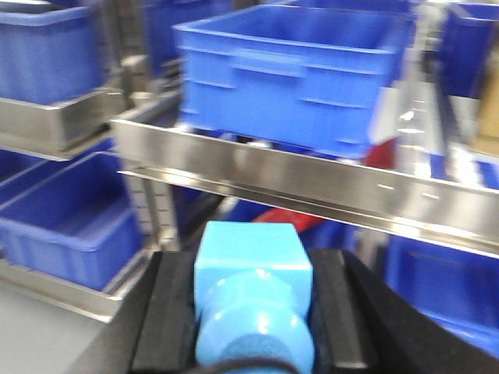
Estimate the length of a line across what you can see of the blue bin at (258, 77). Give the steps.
Physical span ≈ 32.1 cm
Edges: (184, 73), (381, 86)
Span in the image = √((381 - 184)² + (86 - 73)²) = 197 px
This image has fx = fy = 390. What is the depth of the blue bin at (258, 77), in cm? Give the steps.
Depth = focal length · physical span / span in the image = 390 · 32.1 / 197 = 63.5 cm
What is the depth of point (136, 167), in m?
0.762
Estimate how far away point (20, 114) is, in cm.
81.2
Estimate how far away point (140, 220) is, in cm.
86.2
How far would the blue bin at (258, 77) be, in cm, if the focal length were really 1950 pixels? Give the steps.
Depth = focal length · physical span / span in the image = 1950 · 32.1 / 197 = 317.7 cm
